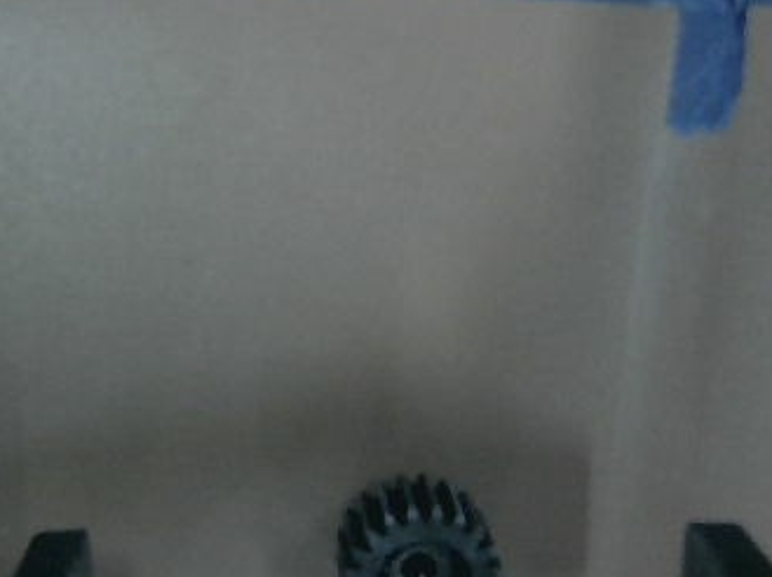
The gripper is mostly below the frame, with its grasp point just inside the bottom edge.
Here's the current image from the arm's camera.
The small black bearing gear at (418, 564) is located 0.010 m from the end effector's fingertips.
